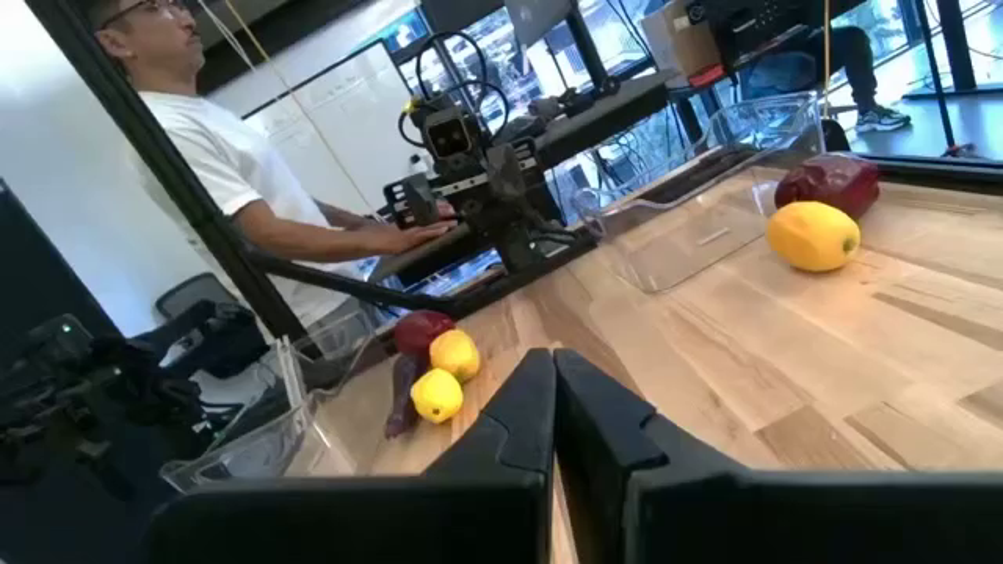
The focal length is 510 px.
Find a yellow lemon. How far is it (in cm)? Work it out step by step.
Pixel: (436, 392)
Edge pixels: (420, 378), (455, 414)
Apparent size = √((455 - 420)² + (414 - 378)²) = 50 px
Physical size ≈ 5.2 cm
Distance = focal length × physical size / apparent size = 510 × 5.2 / 50 = 53.0 cm
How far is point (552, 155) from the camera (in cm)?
104.1
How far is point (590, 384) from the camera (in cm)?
8.6
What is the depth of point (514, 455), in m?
0.063
